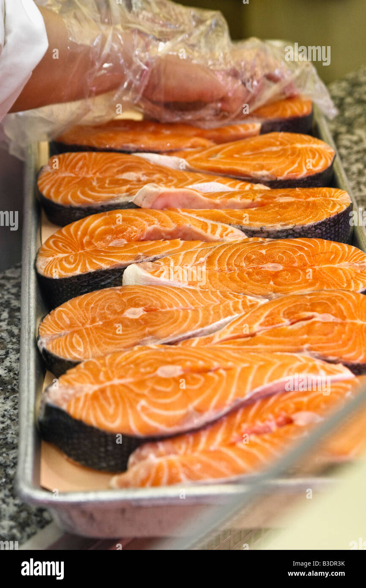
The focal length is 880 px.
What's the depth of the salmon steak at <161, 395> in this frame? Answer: 55.2 centimeters
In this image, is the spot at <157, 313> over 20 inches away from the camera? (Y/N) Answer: Y
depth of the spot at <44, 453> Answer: 55.8 centimeters
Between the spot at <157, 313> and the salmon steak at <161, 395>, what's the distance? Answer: 8.6 centimeters
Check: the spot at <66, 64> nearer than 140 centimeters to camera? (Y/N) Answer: Y
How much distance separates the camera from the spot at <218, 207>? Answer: 73.0 centimeters
